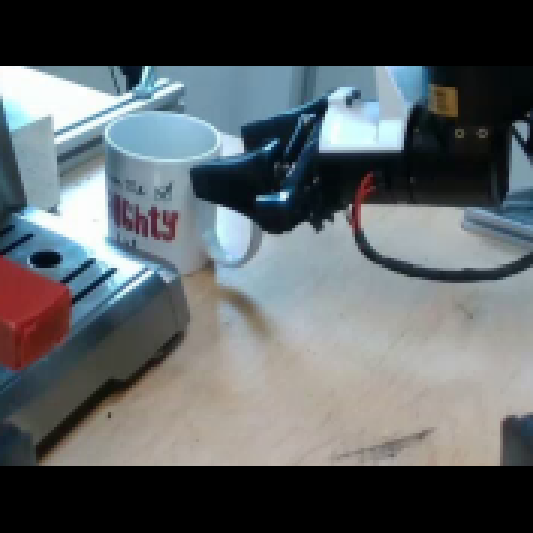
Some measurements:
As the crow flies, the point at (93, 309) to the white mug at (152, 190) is 119 mm.
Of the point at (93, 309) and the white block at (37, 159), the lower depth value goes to the point at (93, 309).
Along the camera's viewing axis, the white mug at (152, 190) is 484 mm out.
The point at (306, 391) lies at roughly 440 mm from the camera.
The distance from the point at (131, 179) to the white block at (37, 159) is 107 mm.
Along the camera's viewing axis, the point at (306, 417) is 421 mm out.
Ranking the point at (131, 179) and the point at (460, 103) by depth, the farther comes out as the point at (131, 179).
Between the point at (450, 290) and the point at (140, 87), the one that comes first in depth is the point at (450, 290).
